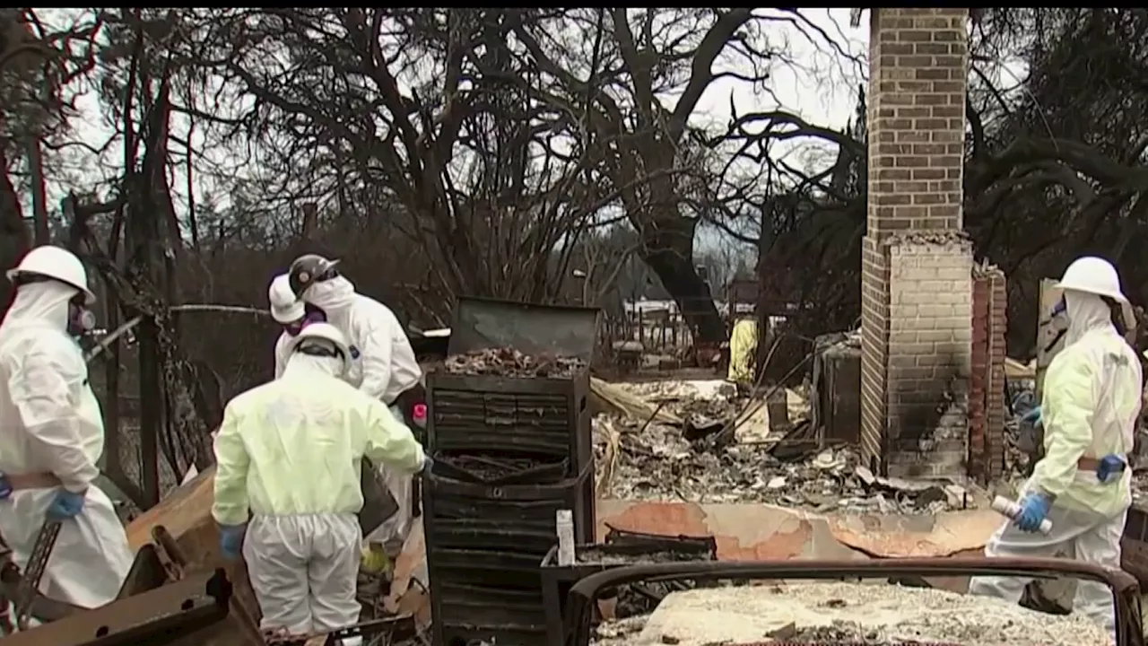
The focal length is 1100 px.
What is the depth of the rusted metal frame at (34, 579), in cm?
343.0
